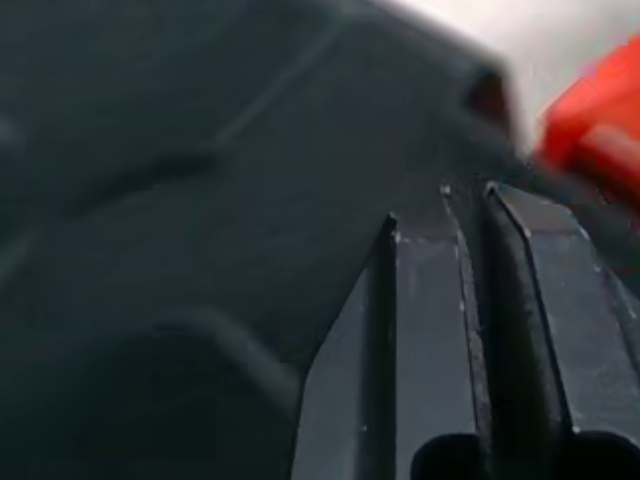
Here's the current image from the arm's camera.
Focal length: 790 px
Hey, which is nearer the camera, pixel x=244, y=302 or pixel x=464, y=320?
Pixel x=464, y=320

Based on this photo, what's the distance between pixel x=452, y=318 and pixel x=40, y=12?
3.7 inches

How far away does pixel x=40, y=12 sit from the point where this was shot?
5.0 inches

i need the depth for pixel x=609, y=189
4.0 inches

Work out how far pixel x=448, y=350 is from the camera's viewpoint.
2.4 inches

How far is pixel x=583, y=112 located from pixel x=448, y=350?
2.1 inches

